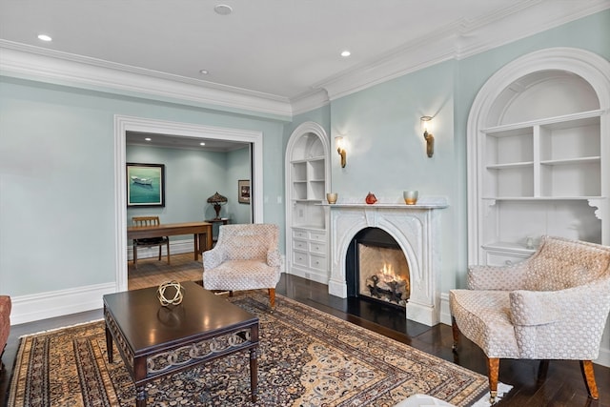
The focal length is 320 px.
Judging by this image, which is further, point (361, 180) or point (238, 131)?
point (238, 131)

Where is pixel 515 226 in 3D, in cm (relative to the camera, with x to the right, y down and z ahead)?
(199, 22, 307)

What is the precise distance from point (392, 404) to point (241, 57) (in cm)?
345

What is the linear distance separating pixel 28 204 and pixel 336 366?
3.62m

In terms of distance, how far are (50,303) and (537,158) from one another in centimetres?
506

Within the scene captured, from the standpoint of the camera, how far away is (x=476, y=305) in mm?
2311

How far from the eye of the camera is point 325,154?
15.5 ft

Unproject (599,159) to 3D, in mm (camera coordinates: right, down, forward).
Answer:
(2189, -326, 2410)

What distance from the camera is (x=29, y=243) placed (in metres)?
3.51

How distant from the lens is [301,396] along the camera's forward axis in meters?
2.04

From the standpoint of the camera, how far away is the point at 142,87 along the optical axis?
3.99 meters

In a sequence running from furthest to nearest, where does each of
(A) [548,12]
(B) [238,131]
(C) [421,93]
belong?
1. (B) [238,131]
2. (C) [421,93]
3. (A) [548,12]

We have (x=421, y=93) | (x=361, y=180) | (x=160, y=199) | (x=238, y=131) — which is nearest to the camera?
(x=421, y=93)

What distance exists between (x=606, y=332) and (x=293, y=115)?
179 inches

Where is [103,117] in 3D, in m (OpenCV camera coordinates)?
(-2.44, -1.04, 3.93)

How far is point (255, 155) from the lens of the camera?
5.30 metres

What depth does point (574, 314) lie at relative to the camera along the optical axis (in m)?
1.95

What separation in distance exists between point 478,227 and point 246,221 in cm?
552

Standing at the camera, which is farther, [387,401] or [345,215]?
[345,215]

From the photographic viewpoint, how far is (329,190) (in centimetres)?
457

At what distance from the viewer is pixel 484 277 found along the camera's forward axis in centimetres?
260

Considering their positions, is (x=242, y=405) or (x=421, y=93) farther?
(x=421, y=93)

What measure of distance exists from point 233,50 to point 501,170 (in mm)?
2954
